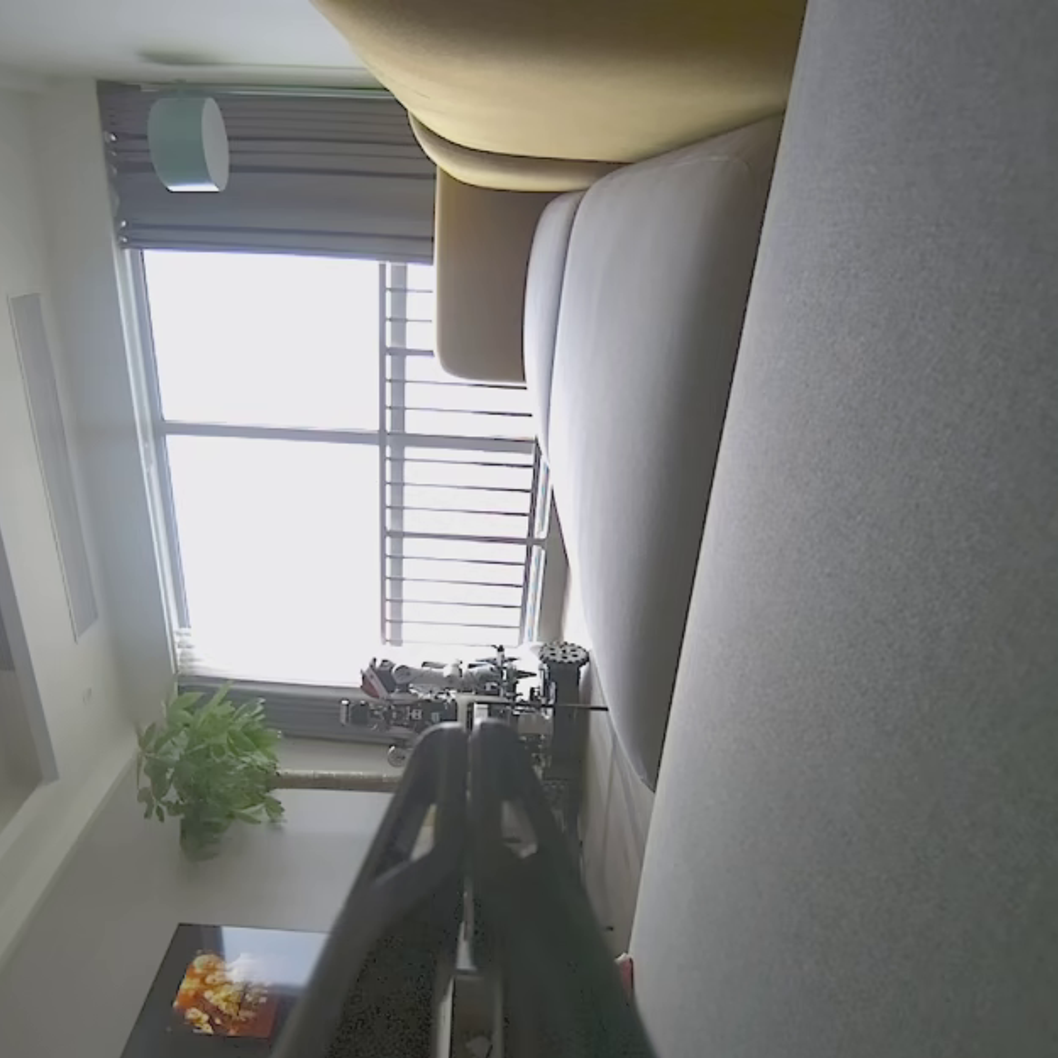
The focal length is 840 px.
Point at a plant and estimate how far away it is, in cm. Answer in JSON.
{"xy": [212, 738], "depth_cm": 370.4}
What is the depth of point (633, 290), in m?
0.77
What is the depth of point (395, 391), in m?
3.77
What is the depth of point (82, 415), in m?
3.76
